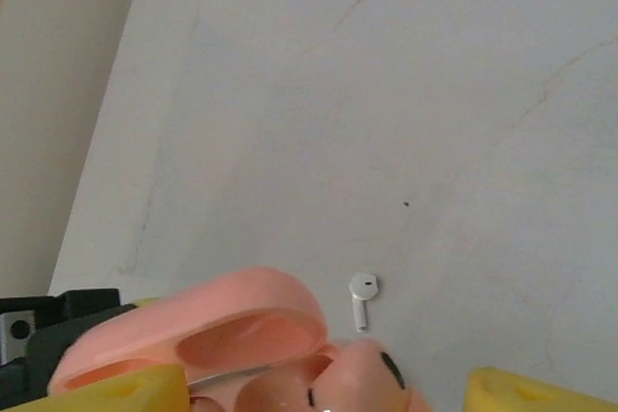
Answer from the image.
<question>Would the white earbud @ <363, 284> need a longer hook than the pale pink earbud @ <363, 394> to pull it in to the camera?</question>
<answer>yes</answer>
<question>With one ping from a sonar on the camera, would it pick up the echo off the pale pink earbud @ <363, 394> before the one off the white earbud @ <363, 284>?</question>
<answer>yes</answer>
